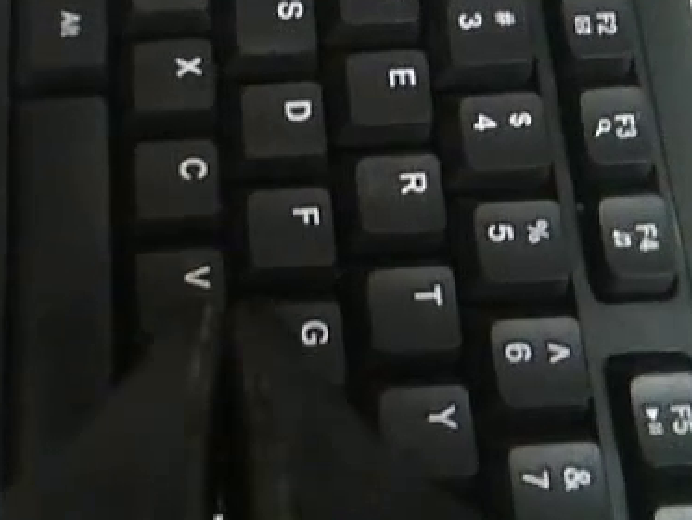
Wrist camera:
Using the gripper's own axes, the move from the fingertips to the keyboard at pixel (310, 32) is 16 millimeters to the right, 38 millimeters up and 58 millimeters forward.
